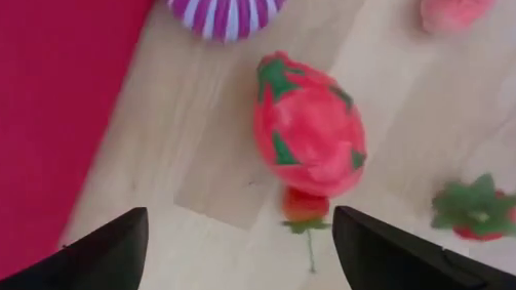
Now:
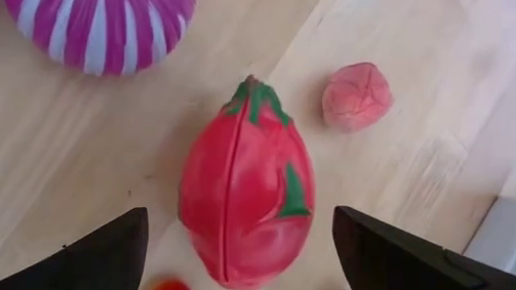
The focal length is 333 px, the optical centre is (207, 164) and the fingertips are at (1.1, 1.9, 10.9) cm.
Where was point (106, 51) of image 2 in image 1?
[238, 25]
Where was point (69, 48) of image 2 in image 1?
[215, 29]
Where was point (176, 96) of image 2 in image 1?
[288, 39]
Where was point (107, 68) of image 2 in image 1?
[239, 34]
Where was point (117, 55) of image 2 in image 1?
[245, 25]
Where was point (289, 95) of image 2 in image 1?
[385, 16]
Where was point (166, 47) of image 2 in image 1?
[277, 9]
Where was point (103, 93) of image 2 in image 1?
[237, 48]
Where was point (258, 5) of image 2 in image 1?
out of view
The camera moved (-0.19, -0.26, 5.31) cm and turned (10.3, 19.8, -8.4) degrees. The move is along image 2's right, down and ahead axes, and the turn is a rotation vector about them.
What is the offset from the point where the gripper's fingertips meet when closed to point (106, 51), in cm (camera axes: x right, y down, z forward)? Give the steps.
Same point in image 1: (238, 25)
Lens distortion: small
Corrected for the turn = (238, 25) rotated by (-10.3, -19.8, 8.4) degrees = (138, 87)
Parallax in y = 87 − 51 = 36 px
Pixels from centre = 87 − 164 = -77 px
Depth = (focal length × move down − pixels from centre × move ahead) ÷ parallax = (333 × (-0.26) − (-77) × 5.31) ÷ 36 = (-86.58 − (-408.87)) ÷ 36 = 322.29 ÷ 36 = 9.0 cm
Right of the camera = (x − centre x) × depth ÷ focal length = (106 − 207) × 9.0 ÷ 333 = -2.7 cm
Down from the camera = (y − centre y) × depth ÷ focal length = (51 − 164) × 9.0 ÷ 333 = -3.1 cm
Offset = (right, down, depth) − fingertips = (-2.7, -3.1, 9.0) − (1.1, 1.9, 10.9) = (-3.8, -5.0, -1.9) cm
If I closed now, would that point be between the fingertips? no
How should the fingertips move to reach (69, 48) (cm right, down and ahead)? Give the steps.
Same point in image 1: (215, 29)
Lens distortion: small
Corrected for the turn = (215, 29) rotated by (-10.3, -19.8, 8.4) degrees = (115, 85)
Parallax in x = 115 − 69 = 46 px
Pixels from centre = 115 − 207 = -92 px
Depth = (focal length × move right − pixels from centre × move ahead) ÷ parallax = (333 × (-0.19) − (-92) × 5.31) ÷ 46 = (-63.27 − (-488.52)) ÷ 46 = 425.25 ÷ 46 = 9.2 cm
Right of the camera = (x − centre x) × depth ÷ focal length = (69 − 207) × 9.2 ÷ 333 = -3.8 cm
Down from the camera = (y − centre y) × depth ÷ focal length = (48 − 164) × 9.2 ÷ 333 = -3.2 cm
Offset = (right, down, depth) − fingertips = (-3.8, -3.2, 9.2) − (1.1, 1.9, 10.9) = (-4.9, -5.1, -1.7) cm
If I closed now, would that point be between the fingertips? no
